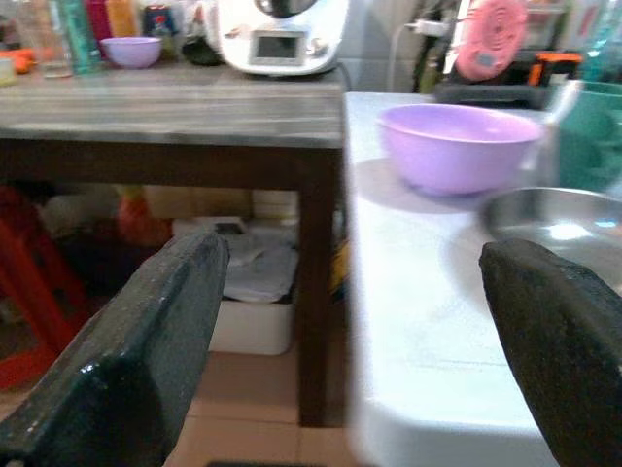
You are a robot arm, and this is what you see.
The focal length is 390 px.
- Nearer to camera: the surface at (189, 306), or the surface at (114, 21)?
A. the surface at (189, 306) B. the surface at (114, 21)
- A
- What's the z-distance of the surface at (267, 318) from the camera?
A. 196.7 centimeters B. 101.2 centimeters
- B
- What depth would a depth sensor at the camera report for the surface at (434, 278)?
A. 95.8 centimeters B. 25.7 centimeters C. 13.3 centimeters D. 49.7 centimeters
- B
- Compute the depth of the surface at (308, 213) in camera coordinates.
A. 116.9 centimeters B. 61.9 centimeters C. 220.5 centimeters
- B
- what is distance of the surface at (601, 44) to the camera
A. 70.5 centimeters B. 137.1 centimeters
- A
- Tell me the distance from the viewpoint to the surface at (479, 175).
A. 61.6 centimeters B. 115.3 centimeters C. 32.9 centimeters
- C
